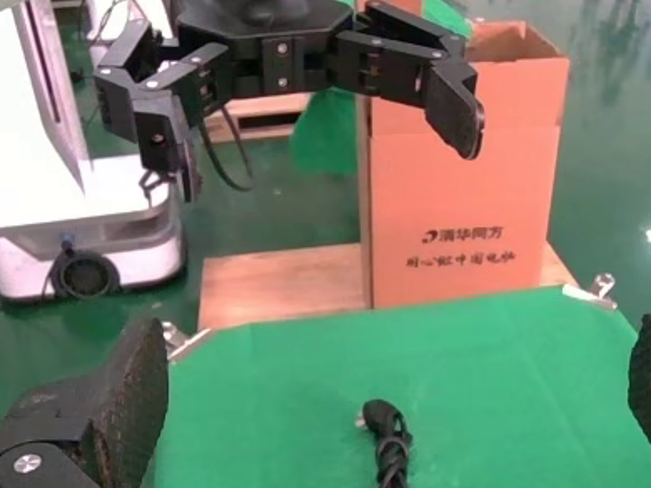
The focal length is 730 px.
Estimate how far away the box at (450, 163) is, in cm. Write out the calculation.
Actual span: about 40.4 cm
Endpoints: (359, 166), (554, 161)
Span in the image = sqrt((554 - 359)^2 + (166 - 161)^2) = 195 px
Distance from the camera = focal length * actual span / span in the image = 730 * 40.4 / 195 = 151.2 cm
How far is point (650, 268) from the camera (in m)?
2.150
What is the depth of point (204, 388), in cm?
85.3
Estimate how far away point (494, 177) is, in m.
1.516
